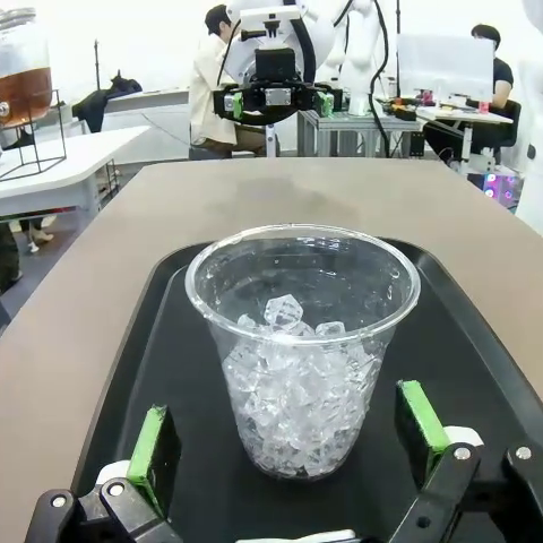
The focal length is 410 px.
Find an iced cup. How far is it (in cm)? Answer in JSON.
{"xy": [302, 339], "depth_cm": 13.4}
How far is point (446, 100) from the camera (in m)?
2.159
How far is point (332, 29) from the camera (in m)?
0.576
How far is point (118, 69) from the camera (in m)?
3.202
